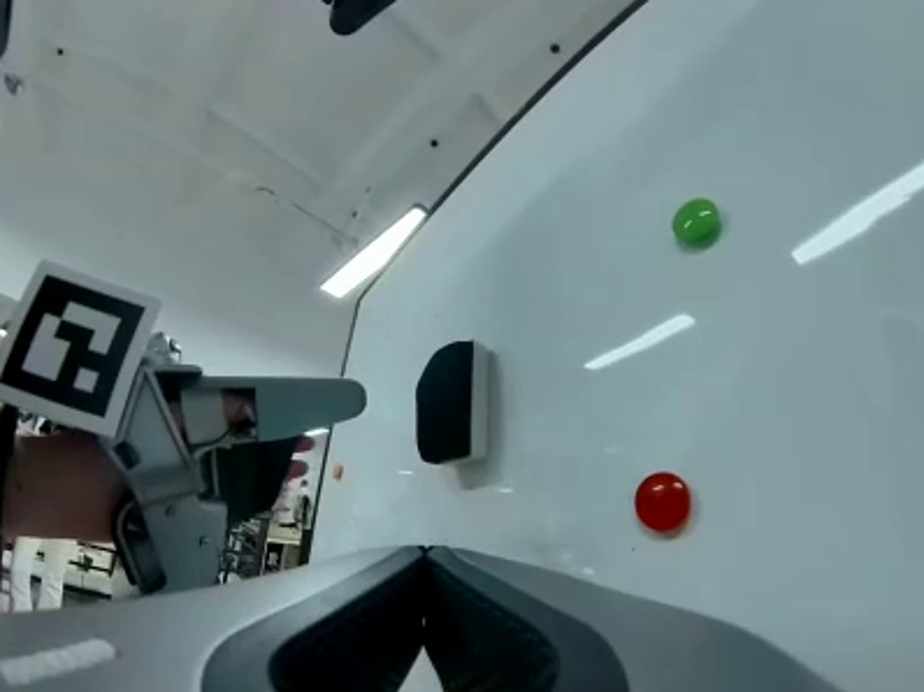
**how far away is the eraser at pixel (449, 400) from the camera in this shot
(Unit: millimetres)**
approx. 305 millimetres

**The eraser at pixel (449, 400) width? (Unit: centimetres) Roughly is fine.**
approx. 7 centimetres

